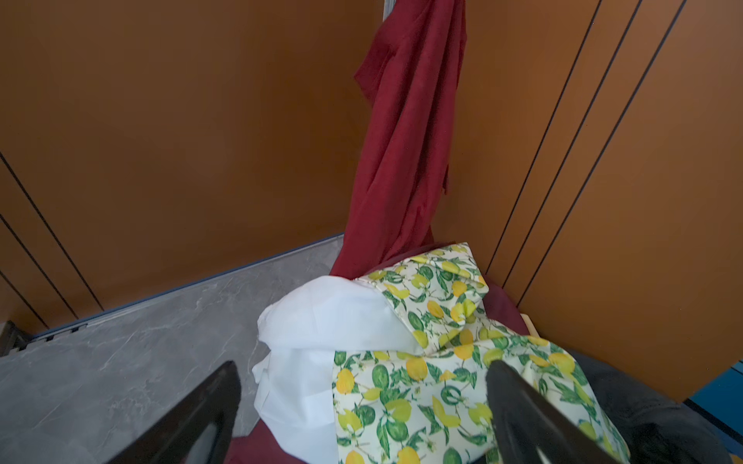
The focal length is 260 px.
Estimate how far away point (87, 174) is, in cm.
39.4
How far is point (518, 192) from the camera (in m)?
0.43
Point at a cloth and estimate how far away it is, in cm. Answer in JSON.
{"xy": [408, 71], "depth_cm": 26.2}
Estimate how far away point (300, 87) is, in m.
0.51
